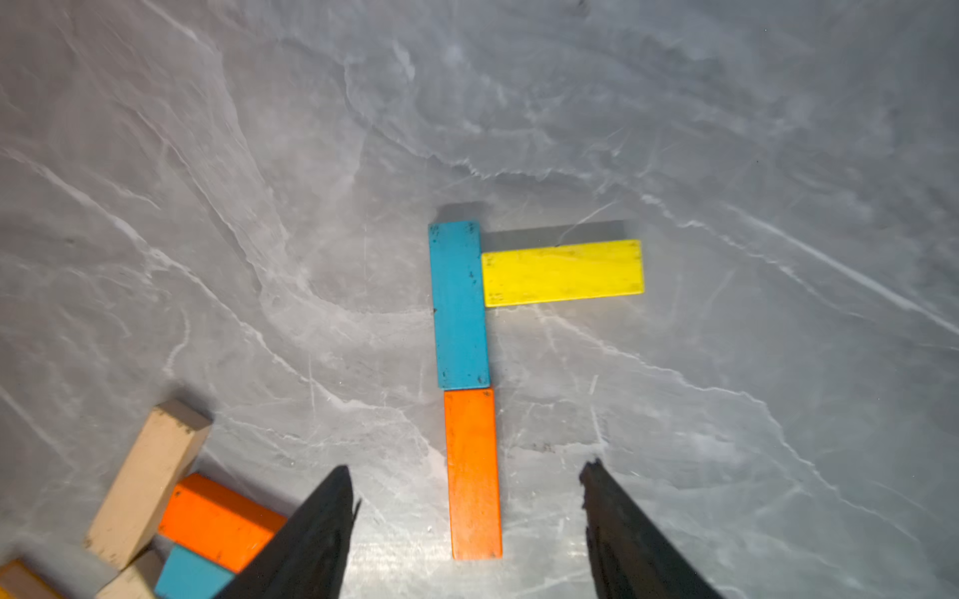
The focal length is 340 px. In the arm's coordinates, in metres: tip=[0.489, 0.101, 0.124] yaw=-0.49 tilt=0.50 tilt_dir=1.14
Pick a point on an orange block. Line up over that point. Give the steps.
Orange block: pixel (471, 410)
Going straight down, the gripper lands at: (477, 393)
Error right in the picture ≈ -0.004 m
Error up in the picture ≈ -0.009 m
Picture right, in the arm's axes = (cos(yaw), sin(yaw)) = (cos(-0.49), sin(-0.49)) = (0.882, -0.471)
Picture up, in the arm's axes = (-sin(yaw), cos(yaw)) = (0.471, 0.882)
Move = error right * picture right + error up * picture up = -0.004 * (0.882, -0.471) + (-0.009) * (0.471, 0.882) = (-0.008, -0.006) m
Target = tip + move = (0.489, 0.101) + (-0.008, -0.006) = (0.481, 0.095) m
Length of the move = sqrt((-0.008)^2 + (-0.006)^2) = 0.010 m
Lined up to begin with (within 0.02 m)? 0.010 < 0.02, so yes
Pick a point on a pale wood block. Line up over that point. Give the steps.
Pale wood block: pixel (175, 431)
Going straight down, the gripper lands at: (477, 393)
Error right in the picture ≈ -0.179 m
Error up in the picture ≈ -0.023 m
Picture right, in the arm's axes = (cos(yaw), sin(yaw)) = (cos(-0.49), sin(-0.49)) = (0.882, -0.471)
Picture up, in the arm's axes = (-sin(yaw), cos(yaw)) = (0.471, 0.882)
Move = error right * picture right + error up * picture up = -0.179 * (0.882, -0.471) + (-0.023) * (0.471, 0.882) = (-0.169, 0.064) m
Target = tip + move = (0.489, 0.101) + (-0.169, 0.064) = (0.320, 0.165) m
Length of the move = sqrt((-0.169)^2 + 0.064^2) = 0.181 m
Lined up to begin with (within 0.02 m)? 0.181 >= 0.02, so no
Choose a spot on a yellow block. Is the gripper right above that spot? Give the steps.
Yellow block: pixel (581, 271)
Going straight down, the gripper lands at: (477, 393)
Error right in the picture ≈ 0.059 m
Error up in the picture ≈ 0.066 m
Picture right, in the arm's axes = (cos(yaw), sin(yaw)) = (cos(-0.49), sin(-0.49)) = (0.882, -0.471)
Picture up, in the arm's axes = (-sin(yaw), cos(yaw)) = (0.471, 0.882)
Move = error right * picture right + error up * picture up = 0.059 * (0.882, -0.471) + 0.066 * (0.471, 0.882) = (0.083, 0.030) m
Target = tip + move = (0.489, 0.101) + (0.083, 0.030) = (0.572, 0.131) m
Length of the move = sqrt(0.083^2 + 0.030^2) = 0.088 m
Lined up (within 0.02 m)? 0.088 >= 0.02, so no
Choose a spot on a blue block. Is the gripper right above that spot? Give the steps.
Blue block: pixel (457, 306)
Going straight down, the gripper lands at: (477, 393)
Error right in the picture ≈ -0.012 m
Error up in the picture ≈ 0.047 m
Picture right, in the arm's axes = (cos(yaw), sin(yaw)) = (cos(-0.49), sin(-0.49)) = (0.882, -0.471)
Picture up, in the arm's axes = (-sin(yaw), cos(yaw)) = (0.471, 0.882)
Move = error right * picture right + error up * picture up = -0.012 * (0.882, -0.471) + 0.047 * (0.471, 0.882) = (0.012, 0.047) m
Target = tip + move = (0.489, 0.101) + (0.012, 0.047) = (0.501, 0.148) m
Length of the move = sqrt(0.012^2 + 0.047^2) = 0.049 m
Lined up (within 0.02 m)? 0.049 >= 0.02, so no
